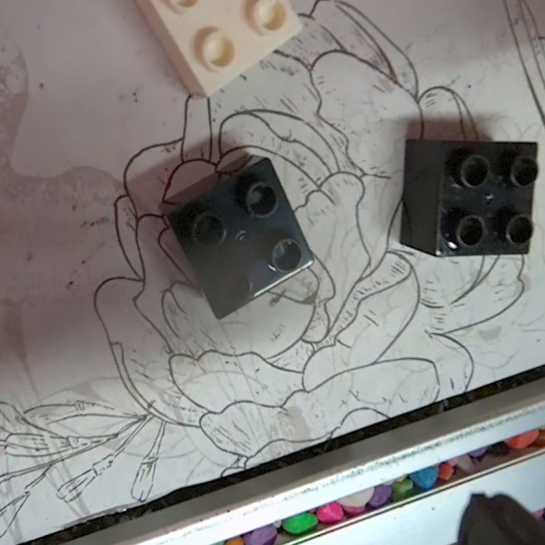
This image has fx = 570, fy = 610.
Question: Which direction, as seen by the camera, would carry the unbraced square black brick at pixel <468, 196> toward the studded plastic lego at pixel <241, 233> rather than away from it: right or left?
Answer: left

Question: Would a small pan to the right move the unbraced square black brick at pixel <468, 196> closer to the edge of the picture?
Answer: no

